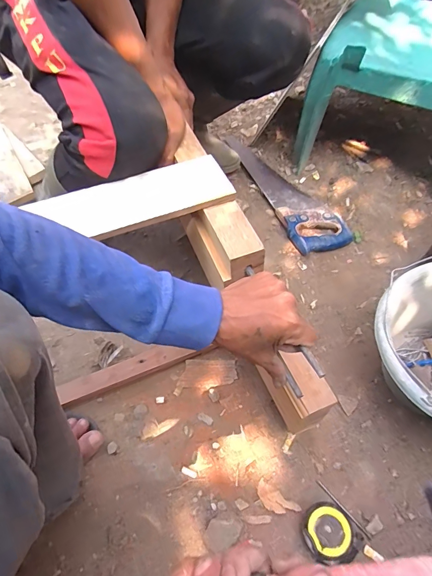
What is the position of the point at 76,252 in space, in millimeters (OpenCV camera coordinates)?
(-125, -32, 325)

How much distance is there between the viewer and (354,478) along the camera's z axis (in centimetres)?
56.1

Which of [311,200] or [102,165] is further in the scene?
[311,200]

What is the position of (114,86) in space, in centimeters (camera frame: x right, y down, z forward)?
(-12.5, -24.7, 44.5)

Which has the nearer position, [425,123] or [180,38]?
[180,38]

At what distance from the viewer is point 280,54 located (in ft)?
1.872

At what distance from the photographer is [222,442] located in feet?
1.981

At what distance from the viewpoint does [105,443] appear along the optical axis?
1.999ft

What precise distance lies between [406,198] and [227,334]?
68.4 cm

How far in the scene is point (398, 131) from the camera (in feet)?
3.181

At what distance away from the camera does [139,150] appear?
473mm

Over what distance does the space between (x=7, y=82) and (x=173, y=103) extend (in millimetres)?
991

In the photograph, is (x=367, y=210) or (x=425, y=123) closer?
(x=367, y=210)

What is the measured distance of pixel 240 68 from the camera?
61.3 cm

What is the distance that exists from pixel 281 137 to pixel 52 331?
745mm

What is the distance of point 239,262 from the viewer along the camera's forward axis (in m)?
0.432

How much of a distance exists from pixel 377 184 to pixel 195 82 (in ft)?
1.598

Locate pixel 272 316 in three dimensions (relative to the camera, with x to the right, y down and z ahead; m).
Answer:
(0.058, 0.030, 0.373)

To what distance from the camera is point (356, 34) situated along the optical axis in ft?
2.561

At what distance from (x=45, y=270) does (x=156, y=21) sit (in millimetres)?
507

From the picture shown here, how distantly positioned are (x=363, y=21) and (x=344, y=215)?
0.431 m

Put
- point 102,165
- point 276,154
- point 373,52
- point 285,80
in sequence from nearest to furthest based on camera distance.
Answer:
point 102,165
point 285,80
point 373,52
point 276,154

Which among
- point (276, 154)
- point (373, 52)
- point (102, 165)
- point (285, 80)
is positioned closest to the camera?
point (102, 165)
